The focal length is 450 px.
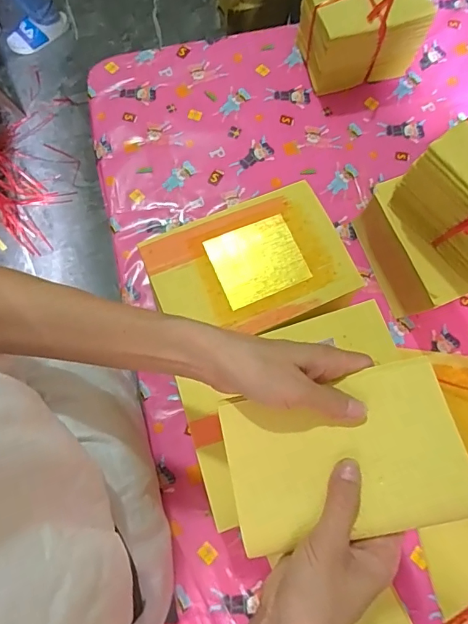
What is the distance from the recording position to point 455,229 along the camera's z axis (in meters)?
0.508

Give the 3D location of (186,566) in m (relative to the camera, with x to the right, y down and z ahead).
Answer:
(-0.059, 0.306, 0.578)

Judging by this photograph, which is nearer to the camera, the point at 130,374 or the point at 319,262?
the point at 319,262

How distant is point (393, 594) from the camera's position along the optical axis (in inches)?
20.61

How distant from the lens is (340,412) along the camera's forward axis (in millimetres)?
335

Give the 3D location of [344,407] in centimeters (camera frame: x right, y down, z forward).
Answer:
(7.8, 6.7, 33.5)

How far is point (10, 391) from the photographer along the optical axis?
0.991 ft

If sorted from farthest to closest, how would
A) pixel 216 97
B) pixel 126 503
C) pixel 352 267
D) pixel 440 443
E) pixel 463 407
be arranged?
pixel 216 97
pixel 463 407
pixel 352 267
pixel 126 503
pixel 440 443

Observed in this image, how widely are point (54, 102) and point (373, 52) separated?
1.279m

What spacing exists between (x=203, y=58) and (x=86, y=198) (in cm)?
85.4

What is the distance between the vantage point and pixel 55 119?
1.508 meters

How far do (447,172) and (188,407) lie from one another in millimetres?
349

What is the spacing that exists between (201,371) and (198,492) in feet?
1.067

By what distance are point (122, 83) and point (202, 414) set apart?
1.885 ft

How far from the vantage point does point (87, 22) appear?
1.670 meters

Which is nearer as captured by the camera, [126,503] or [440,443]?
[440,443]

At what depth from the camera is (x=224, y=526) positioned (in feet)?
1.440

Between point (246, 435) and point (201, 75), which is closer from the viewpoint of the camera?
point (246, 435)

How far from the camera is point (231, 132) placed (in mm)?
708

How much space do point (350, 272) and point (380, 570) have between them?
0.317 metres

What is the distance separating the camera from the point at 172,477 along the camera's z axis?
0.600m

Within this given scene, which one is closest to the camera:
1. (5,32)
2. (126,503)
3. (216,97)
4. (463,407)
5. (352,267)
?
(126,503)

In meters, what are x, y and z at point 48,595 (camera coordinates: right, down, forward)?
(-0.094, 0.143, 0.239)
